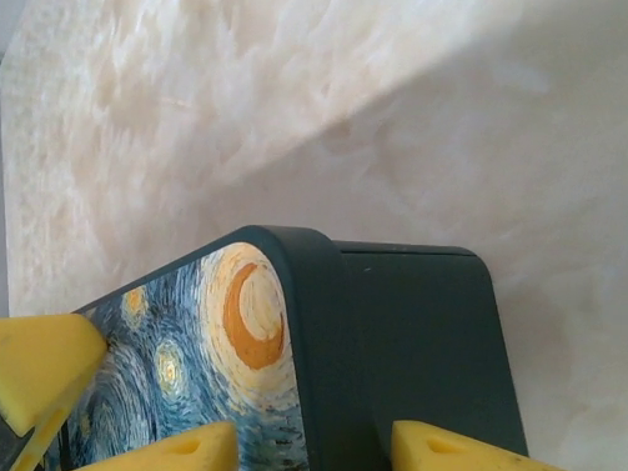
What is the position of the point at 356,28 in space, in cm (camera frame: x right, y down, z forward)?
(1.5, -7.4, 18.0)

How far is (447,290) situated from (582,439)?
0.049m

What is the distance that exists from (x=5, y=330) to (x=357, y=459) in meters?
0.099

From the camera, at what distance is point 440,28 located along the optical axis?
6.04 inches

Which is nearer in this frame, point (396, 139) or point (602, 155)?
point (602, 155)

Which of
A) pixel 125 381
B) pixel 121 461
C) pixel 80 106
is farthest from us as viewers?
pixel 80 106

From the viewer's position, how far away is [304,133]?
0.650 ft

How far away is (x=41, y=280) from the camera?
0.480 metres

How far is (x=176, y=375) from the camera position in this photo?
0.114 metres

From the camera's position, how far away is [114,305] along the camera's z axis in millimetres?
144

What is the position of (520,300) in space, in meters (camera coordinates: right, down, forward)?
(0.055, 0.017, 0.131)

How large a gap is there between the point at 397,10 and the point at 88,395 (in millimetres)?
165

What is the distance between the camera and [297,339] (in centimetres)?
8.2

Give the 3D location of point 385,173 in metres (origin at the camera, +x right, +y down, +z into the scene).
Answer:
(0.024, -0.021, 0.167)

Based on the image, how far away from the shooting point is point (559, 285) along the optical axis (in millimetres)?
124

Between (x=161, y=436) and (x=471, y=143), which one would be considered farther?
(x=471, y=143)

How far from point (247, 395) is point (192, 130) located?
20.0 cm

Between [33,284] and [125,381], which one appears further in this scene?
[33,284]

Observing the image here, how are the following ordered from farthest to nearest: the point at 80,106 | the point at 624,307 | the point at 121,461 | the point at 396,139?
the point at 80,106 → the point at 396,139 → the point at 624,307 → the point at 121,461

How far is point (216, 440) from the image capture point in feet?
0.262

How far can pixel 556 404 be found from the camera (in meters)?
0.123

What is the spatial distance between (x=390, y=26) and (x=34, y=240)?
46.5 centimetres

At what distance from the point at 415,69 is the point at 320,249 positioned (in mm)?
94
